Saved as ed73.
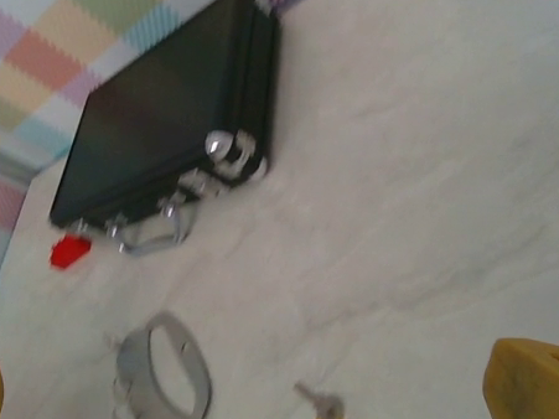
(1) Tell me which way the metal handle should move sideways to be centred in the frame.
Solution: right
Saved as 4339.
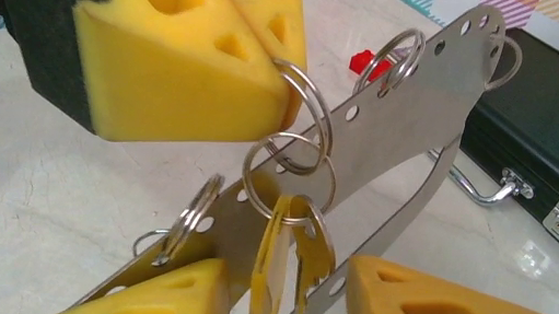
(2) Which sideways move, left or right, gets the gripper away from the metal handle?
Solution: left
